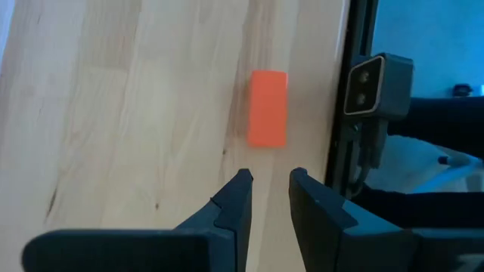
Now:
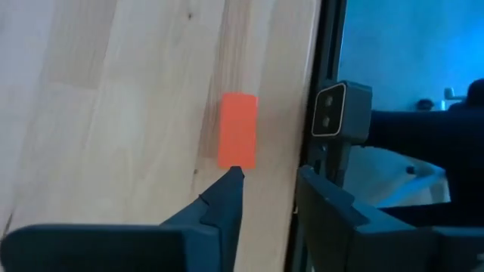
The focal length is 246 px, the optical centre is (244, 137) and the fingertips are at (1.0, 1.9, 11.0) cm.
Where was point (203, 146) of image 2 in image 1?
[232, 125]
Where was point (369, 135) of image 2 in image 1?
[408, 112]
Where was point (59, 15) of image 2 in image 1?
out of view
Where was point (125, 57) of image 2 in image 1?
[155, 38]
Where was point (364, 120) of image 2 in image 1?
[404, 95]
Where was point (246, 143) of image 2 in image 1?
[277, 121]
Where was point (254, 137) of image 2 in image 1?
[285, 115]
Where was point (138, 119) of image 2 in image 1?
[168, 100]
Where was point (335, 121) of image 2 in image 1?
[370, 97]
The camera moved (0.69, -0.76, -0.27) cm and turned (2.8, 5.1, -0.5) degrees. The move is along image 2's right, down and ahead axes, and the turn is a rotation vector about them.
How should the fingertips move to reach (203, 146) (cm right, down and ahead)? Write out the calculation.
Same point in image 1: (232, 125)
Lens distortion: small
Corrected for the turn = (232, 125) rotated by (-2.8, -5.1, 0.5) degrees = (210, 137)
Disparity in y = 137 - 146 = -9 px, too small to triangulate
Depth ≈ 22.8 cm
Right of the camera = (x - centre x) · depth / focal length = (203 - 244) · 22.8 / 246 = -3.8 cm
Down from the camera = (y - centre y) · depth / focal length = (146 - 137) · 22.8 / 246 = 0.8 cm
Offset = (right, down, depth) - fingertips = (-3.8, 0.8, 22.8) - (1.0, 1.9, 11.0) = (-4.8, -1.1, 11.8) cm
Between the fingers? no
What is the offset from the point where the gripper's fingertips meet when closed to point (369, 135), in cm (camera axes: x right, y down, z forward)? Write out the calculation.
Same point in image 1: (408, 112)
Lens distortion: small
Corrected for the turn = (408, 112) rotated by (-2.8, -5.1, 0.5) degrees = (378, 126)
Disparity in x = 378 - 369 = 9 px, too small to triangulate
Depth ≈ 20.7 cm
Right of the camera = (x - centre x) · depth / focal length = (369 - 244) · 20.7 / 246 = 10.5 cm
Down from the camera = (y - centre y) · depth / focal length = (135 - 137) · 20.7 / 246 = -0.2 cm
Offset = (right, down, depth) - fingertips = (10.5, -0.2, 20.7) - (1.0, 1.9, 11.0) = (9.5, -2.1, 9.7) cm
Between the fingers? no
